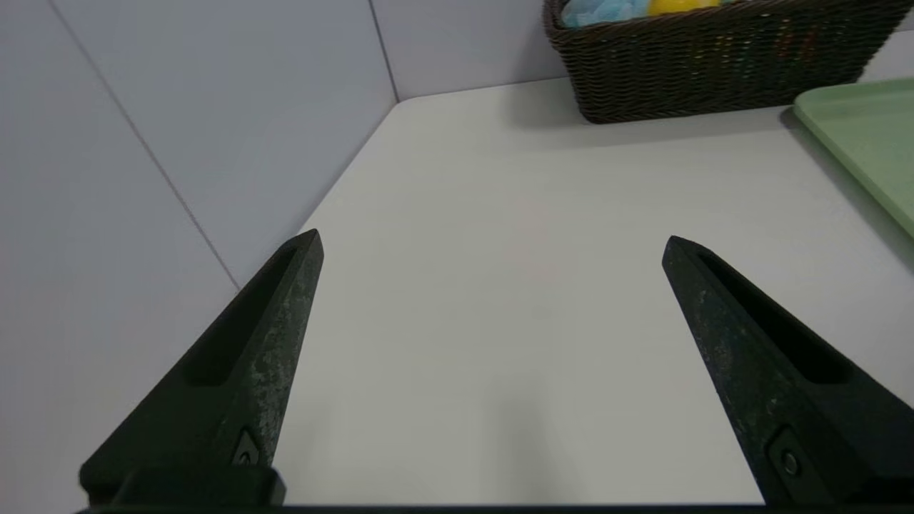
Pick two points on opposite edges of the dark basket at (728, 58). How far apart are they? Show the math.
Real size ≈ 25.1 cm
Edges: (563, 61), (867, 61)
Size in pixels = 867 - 563 = 304 px
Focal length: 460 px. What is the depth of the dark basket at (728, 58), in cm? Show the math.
Depth = focal length × real size / size in pixels = 460 × 25.1 / 304 = 38.0 cm
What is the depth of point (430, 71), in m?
0.62
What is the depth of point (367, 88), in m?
0.57
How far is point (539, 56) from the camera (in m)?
0.58
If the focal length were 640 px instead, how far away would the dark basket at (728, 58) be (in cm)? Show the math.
Depth = focal length × real size / size in pixels = 640 × 25.1 / 304 = 52.8 cm
